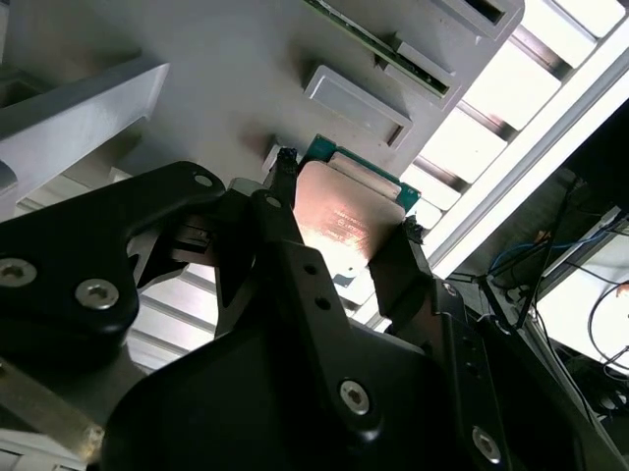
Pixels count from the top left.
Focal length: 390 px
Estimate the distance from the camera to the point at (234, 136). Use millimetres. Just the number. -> 222
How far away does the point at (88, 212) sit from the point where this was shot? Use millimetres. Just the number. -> 78
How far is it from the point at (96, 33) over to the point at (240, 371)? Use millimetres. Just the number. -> 204
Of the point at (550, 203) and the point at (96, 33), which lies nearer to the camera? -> point at (96, 33)
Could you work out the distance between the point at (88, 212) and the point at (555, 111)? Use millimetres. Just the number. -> 237
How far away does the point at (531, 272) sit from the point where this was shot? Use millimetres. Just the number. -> 1281
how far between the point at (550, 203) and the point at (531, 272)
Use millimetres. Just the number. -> 235
